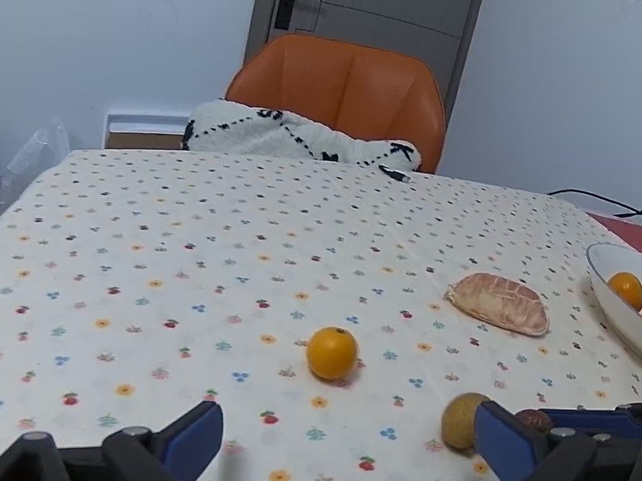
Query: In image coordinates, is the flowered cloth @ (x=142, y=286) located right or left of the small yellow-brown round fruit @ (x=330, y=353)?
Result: left
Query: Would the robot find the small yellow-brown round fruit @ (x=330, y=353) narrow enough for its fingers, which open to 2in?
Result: yes
